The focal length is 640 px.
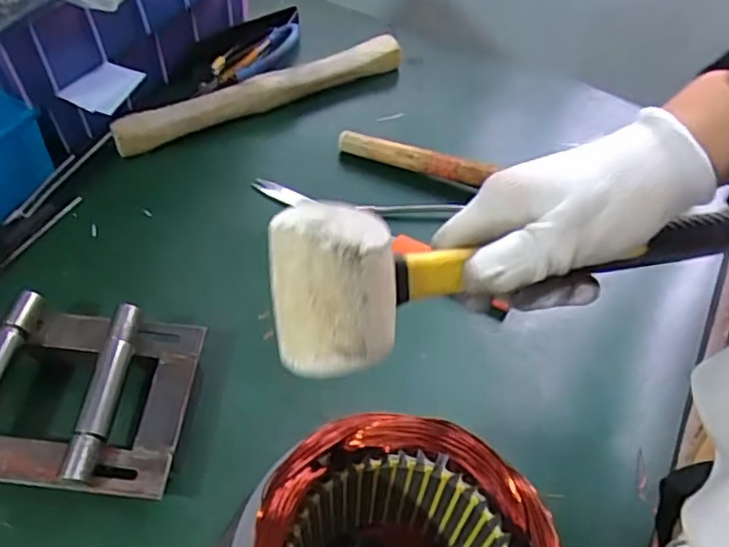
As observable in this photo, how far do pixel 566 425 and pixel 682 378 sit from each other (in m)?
0.105

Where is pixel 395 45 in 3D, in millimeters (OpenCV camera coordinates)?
(36, -265, 748)

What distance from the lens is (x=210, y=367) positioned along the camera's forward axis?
50.5 cm

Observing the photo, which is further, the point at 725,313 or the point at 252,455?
the point at 725,313

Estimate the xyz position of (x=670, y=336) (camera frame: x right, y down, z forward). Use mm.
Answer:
(249, 51, 532)

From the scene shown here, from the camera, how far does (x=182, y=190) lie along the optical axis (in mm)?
630

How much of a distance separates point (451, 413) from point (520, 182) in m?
0.266

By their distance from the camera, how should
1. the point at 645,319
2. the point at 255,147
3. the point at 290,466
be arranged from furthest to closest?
the point at 255,147
the point at 645,319
the point at 290,466

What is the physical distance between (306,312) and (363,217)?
46mm

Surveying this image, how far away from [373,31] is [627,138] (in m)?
0.605

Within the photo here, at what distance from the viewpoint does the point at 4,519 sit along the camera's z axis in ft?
1.457

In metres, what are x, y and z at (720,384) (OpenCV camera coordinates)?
(0.163, 0.051, 0.298)

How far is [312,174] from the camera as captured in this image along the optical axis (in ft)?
2.171

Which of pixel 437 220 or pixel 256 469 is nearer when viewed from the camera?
pixel 256 469

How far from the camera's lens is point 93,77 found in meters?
0.587

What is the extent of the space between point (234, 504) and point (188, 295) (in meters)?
0.188

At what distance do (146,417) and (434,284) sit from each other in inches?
10.85

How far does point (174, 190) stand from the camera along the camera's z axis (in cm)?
63.0

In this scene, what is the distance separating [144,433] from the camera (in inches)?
17.91

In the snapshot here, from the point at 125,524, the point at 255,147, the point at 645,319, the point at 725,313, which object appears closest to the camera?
the point at 125,524

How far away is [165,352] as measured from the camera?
1.620 feet

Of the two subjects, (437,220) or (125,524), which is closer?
(125,524)

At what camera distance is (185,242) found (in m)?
0.595
